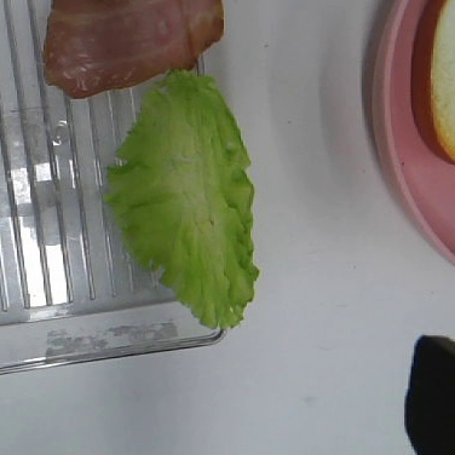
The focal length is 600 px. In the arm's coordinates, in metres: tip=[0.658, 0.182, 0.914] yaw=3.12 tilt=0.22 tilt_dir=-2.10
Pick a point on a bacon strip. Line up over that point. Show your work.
Bacon strip: at (111, 36)
Where the gripper would land: (123, 228)
Error right in the picture ≈ -0.006 m
Error up in the picture ≈ 0.091 m
Picture right, in the arm's axes = (cos(yaw), sin(yaw)) = (cos(3.12), sin(3.12)) = (-1.000, 0.022)
Picture up, in the arm's axes = (-sin(yaw), cos(yaw)) = (-0.022, -1.000)
Move = error right × picture right + error up × picture up = -0.006 × (-1.000, 0.022) + 0.091 × (-0.022, -1.000) = (0.004, -0.091) m
Goal = tip + move = (0.658, 0.182) + (0.004, -0.091) = (0.662, 0.091) m
Distance to move = √(0.004² + (-0.091)²) = 0.091 m
Lined up before moving (within 0.02 m)? 0.091 ≥ 0.02, so no
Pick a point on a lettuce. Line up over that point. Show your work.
Lettuce: at (178, 197)
Where the gripper would land: (123, 228)
Error right in the picture ≈ 0.025 m
Error up in the picture ≈ 0.018 m
Picture right, in the arm's axes = (cos(yaw), sin(yaw)) = (cos(3.12), sin(3.12)) = (-1.000, 0.022)
Picture up, in the arm's axes = (-sin(yaw), cos(yaw)) = (-0.022, -1.000)
Move = error right × picture right + error up × picture up = 0.025 × (-1.000, 0.022) + 0.018 × (-0.022, -1.000) = (-0.025, -0.017) m
Goal = tip + move = (0.658, 0.182) + (-0.025, -0.017) = (0.633, 0.165) m
Distance to move = √((-0.025)² + (-0.017)²) = 0.030 m
Lined up before moving (within 0.02 m)? 0.030 ≥ 0.02, so no
